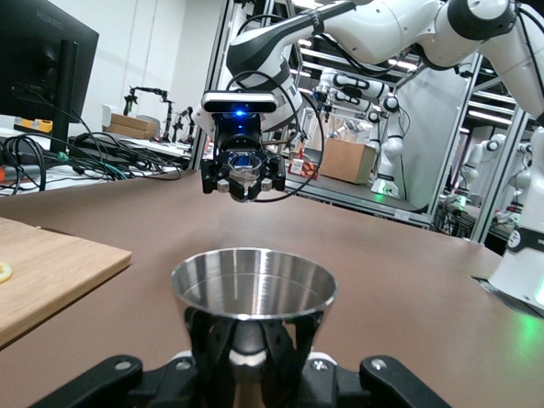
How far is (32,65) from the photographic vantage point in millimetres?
950

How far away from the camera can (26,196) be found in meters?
0.64

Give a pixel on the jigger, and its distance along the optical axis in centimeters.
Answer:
(255,287), 12.1 centimeters

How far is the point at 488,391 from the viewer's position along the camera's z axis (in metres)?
0.37

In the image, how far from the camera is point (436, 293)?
0.65m

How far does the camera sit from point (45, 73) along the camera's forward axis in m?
1.00

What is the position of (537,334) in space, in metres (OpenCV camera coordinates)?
(0.429, 0.211, 0.564)

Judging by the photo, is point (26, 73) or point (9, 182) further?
point (26, 73)

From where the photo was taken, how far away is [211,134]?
555 mm

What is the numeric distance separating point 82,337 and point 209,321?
0.28 meters

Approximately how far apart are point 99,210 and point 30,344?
409mm

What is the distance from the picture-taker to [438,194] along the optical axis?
2.00m

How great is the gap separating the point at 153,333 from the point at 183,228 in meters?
0.35

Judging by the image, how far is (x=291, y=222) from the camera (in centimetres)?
93.9

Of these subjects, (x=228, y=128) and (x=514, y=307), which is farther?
(x=514, y=307)

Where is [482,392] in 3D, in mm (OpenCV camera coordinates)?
(218, 196, 362)

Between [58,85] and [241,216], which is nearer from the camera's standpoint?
[241,216]

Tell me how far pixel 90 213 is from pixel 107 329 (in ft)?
1.19
